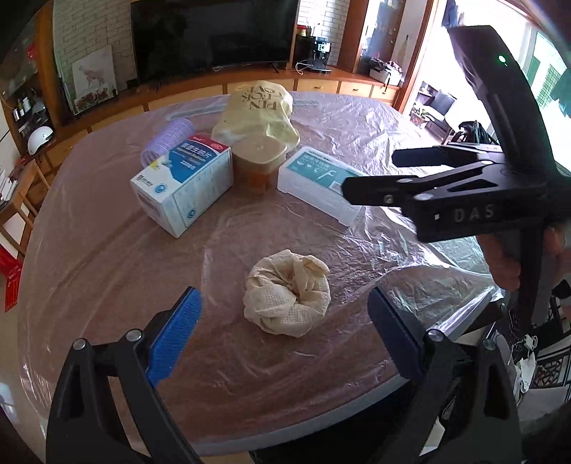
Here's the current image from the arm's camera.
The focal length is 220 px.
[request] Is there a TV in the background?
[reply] Yes, a black one.
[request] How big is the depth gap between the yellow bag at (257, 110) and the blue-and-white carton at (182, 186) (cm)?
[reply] 7.0 cm
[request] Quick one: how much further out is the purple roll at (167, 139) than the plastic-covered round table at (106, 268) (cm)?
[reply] 5.3 cm
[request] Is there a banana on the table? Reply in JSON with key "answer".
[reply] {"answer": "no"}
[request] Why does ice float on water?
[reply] Ice is less dense than liquid water.
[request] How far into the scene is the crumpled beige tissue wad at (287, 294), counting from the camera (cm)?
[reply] 12.0 cm
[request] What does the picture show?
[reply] A gripper reaches over a plastic-covered round table holding a crumpled beige item, boxes, a jar, a yellowish bag and a purple roll, with a TV behind.
